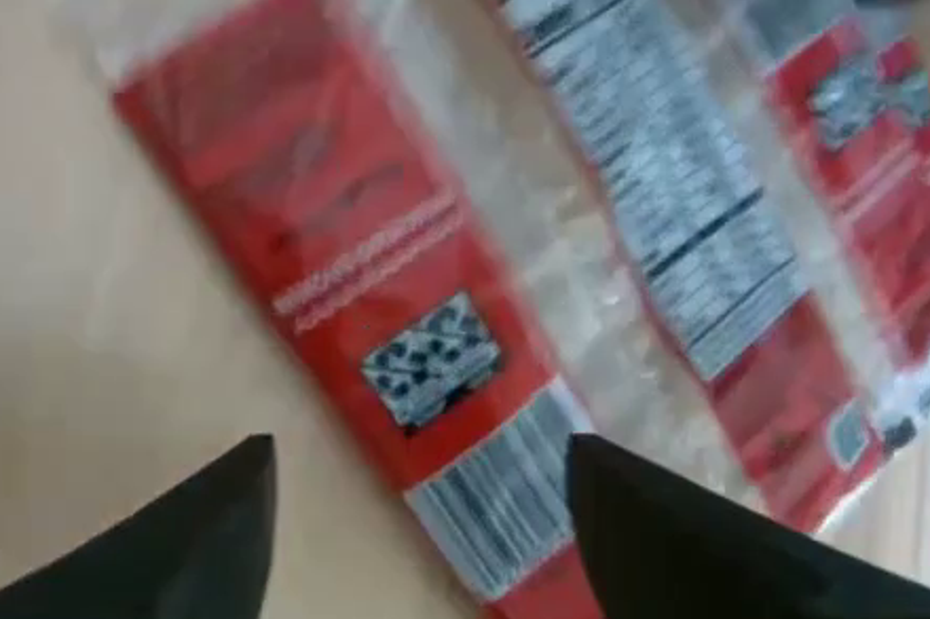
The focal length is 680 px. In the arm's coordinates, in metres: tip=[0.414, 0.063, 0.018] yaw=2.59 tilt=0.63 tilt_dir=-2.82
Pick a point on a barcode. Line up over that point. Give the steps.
Barcode: pixel (489, 508)
Going straight down, the gripper lands at: (368, 451)
Gap right in the picture ≈ 0.028 m
Gap up in the picture ≈ -0.012 m
Picture right, in the arm's axes = (cos(yaw), sin(yaw)) = (cos(2.59), sin(2.59)) = (-0.852, 0.524)
Picture up, in the arm's axes = (-sin(yaw), cos(yaw)) = (-0.524, -0.852)
Move = gap right * picture right + gap up * picture up = 0.028 * (-0.852, 0.524) + (-0.012) * (-0.524, -0.852) = (-0.018, 0.025) m
Target = tip + move = (0.414, 0.063) + (-0.018, 0.025) = (0.396, 0.088) m
Distance to move = sqrt((-0.018)^2 + 0.025^2) = 0.031 m
Lined up to begin with (within 0.02 m)? 0.031 >= 0.02, so no
